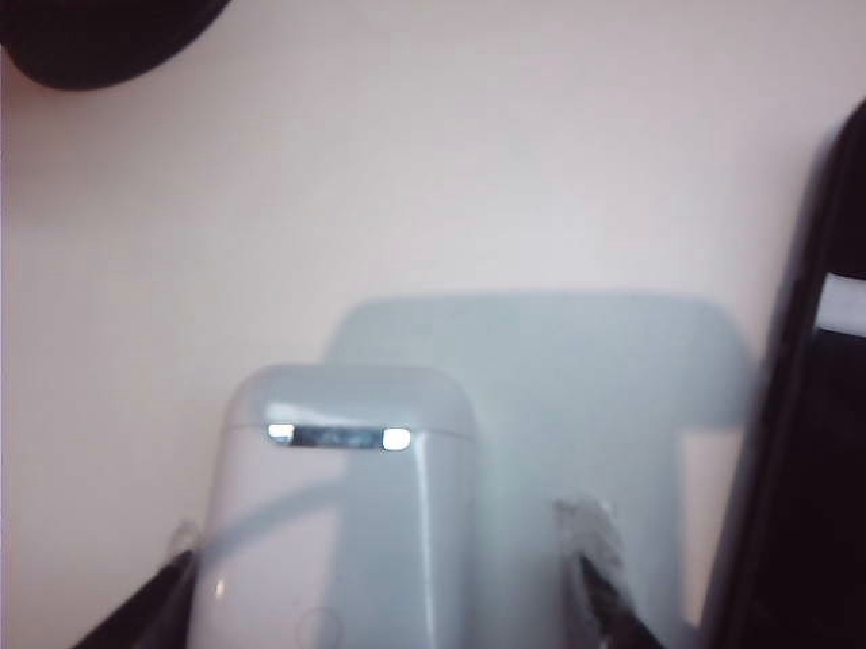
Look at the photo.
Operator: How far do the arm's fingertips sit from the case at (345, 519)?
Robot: It measures 0.9 cm.
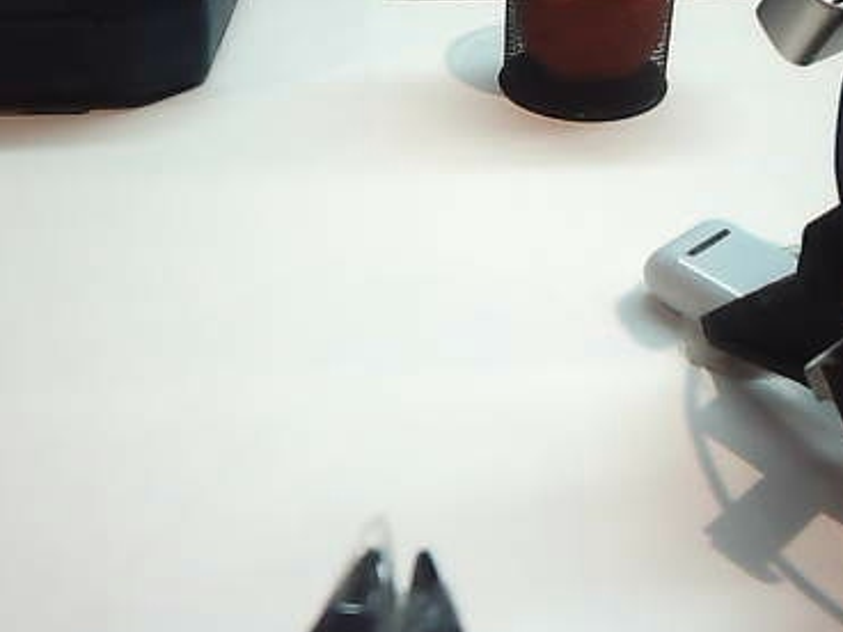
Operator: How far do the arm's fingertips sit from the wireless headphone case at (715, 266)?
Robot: It measures 26.9 cm.
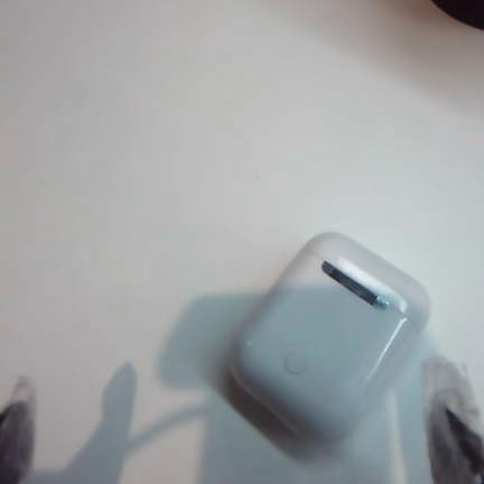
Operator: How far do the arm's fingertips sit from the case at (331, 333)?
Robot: It measures 5.0 cm.
